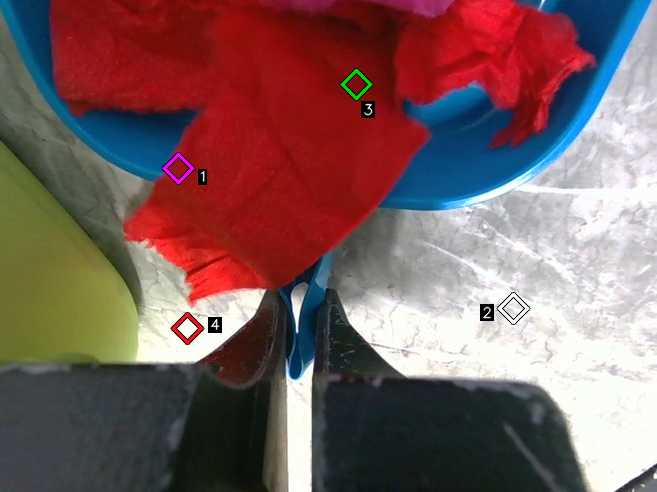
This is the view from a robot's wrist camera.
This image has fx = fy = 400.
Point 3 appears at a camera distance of 8.4 cm.
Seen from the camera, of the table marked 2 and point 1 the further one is the table marked 2.
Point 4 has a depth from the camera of 18.0 cm.
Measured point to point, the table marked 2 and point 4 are 13.5 cm apart.
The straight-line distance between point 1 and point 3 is 4.5 cm.
